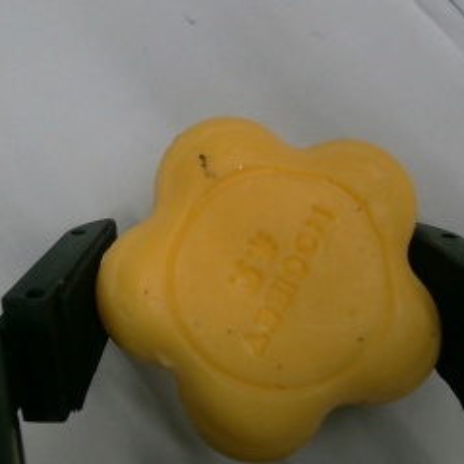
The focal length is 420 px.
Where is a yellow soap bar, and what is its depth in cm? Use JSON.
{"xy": [263, 294], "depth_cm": 6.3}
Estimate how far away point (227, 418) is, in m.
0.062
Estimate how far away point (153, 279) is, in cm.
6.5
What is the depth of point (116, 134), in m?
0.111
